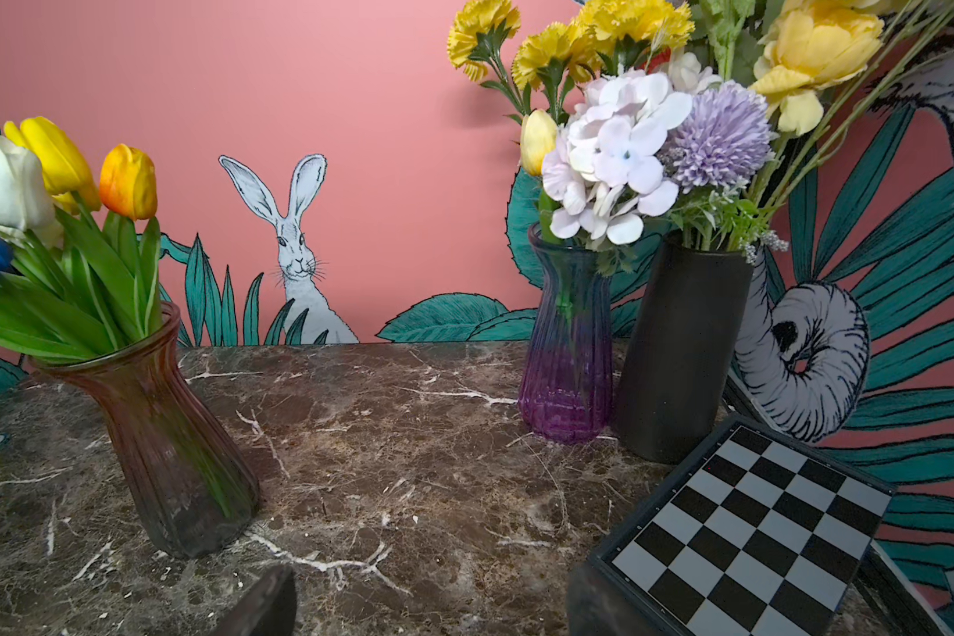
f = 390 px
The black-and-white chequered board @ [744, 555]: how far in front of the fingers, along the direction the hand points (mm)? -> Approx. 145 millimeters.
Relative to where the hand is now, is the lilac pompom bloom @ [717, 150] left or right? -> Pretty sure it's right.
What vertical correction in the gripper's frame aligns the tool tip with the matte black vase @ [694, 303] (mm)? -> The up/down offset of the matte black vase @ [694, 303] from the tool axis, in gripper coordinates, is 23 millimeters down.
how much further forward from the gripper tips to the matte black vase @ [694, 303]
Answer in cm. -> Approximately 26.1 centimeters.
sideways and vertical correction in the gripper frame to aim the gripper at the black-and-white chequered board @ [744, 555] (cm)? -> Move 24.3 centimeters to the right and 17.3 centimeters down.
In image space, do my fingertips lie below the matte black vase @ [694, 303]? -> Yes.
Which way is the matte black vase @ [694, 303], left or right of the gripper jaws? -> Right, I think.
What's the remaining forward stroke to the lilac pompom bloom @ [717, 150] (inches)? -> 8.0 inches forward.
